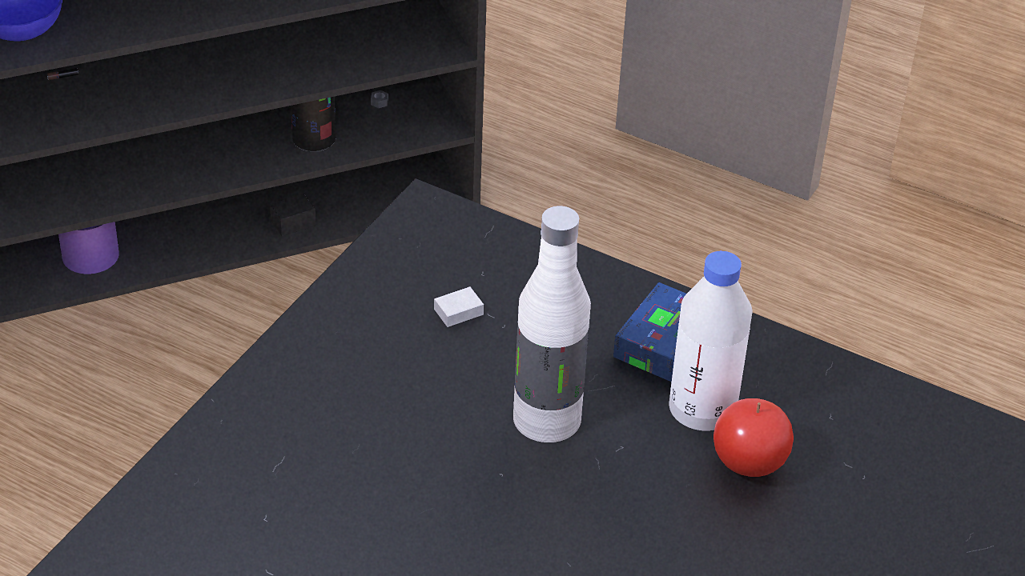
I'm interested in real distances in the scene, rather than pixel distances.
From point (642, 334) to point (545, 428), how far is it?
14.0 centimetres

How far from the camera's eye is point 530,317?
1.671 meters

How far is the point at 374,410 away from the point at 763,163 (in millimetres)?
1617

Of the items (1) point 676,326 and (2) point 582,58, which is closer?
(1) point 676,326

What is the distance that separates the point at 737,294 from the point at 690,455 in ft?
0.510

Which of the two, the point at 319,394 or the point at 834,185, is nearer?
the point at 319,394

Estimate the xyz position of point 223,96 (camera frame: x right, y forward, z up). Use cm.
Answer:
(-41.8, 293.8, 27.8)

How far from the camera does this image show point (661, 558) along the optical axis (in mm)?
1668

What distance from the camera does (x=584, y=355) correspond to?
1712 millimetres

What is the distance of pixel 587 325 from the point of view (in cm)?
169.0

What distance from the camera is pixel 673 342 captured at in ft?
5.960

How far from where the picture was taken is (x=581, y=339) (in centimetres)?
169.1

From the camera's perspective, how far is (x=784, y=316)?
121.20 inches

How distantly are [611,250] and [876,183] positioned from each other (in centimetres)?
47.8

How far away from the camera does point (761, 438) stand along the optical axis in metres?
1.697

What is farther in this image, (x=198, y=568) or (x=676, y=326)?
(x=676, y=326)

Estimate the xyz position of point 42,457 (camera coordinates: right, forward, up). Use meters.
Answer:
(-0.652, 2.815, -0.235)
